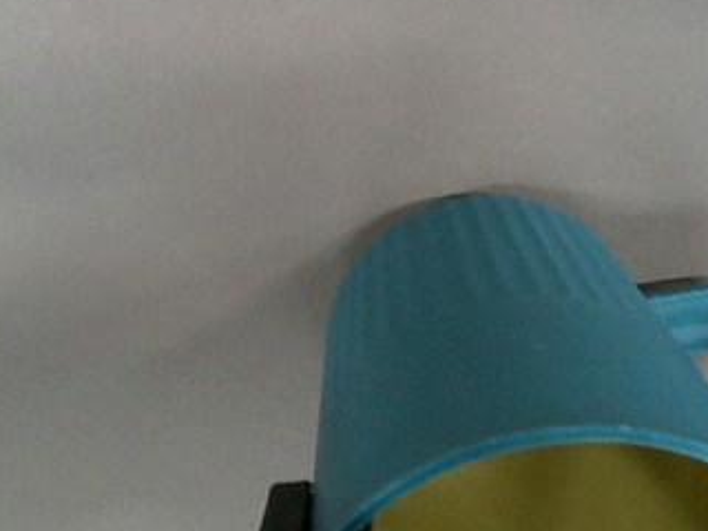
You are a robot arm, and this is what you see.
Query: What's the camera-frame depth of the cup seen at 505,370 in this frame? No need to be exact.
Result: 13 cm.
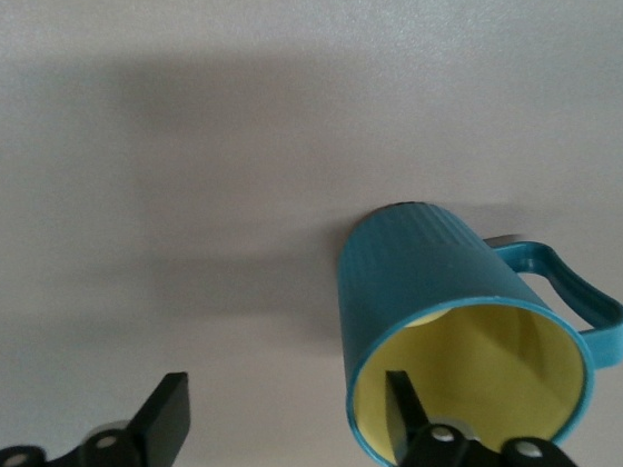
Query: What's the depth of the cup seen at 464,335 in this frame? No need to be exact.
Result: 20 cm.
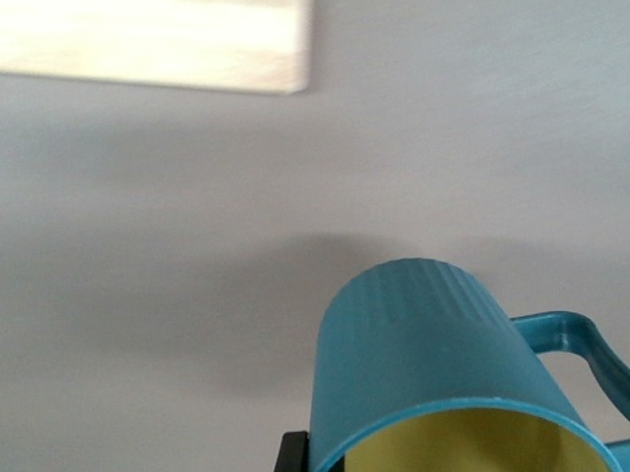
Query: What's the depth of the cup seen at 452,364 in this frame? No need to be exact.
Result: 12 cm.
